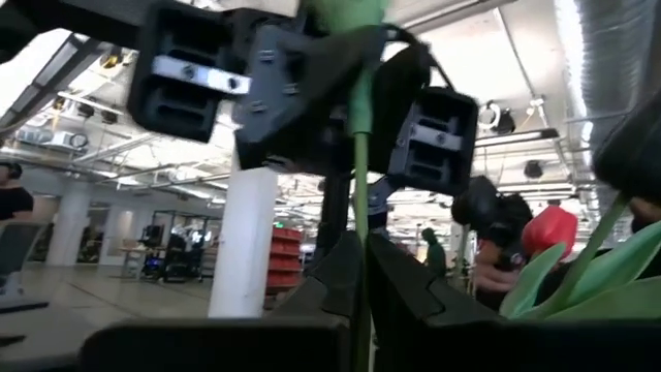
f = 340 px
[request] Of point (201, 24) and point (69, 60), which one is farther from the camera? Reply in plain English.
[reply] Point (69, 60) is more distant.
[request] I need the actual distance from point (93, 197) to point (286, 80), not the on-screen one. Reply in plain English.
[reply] Approximately 6.151 m.
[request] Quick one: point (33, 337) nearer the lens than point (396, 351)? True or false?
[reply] False
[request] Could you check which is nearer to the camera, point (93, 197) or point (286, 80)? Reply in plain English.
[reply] That's point (286, 80).
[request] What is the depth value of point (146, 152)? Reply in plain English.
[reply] Depth: 5.161 m.
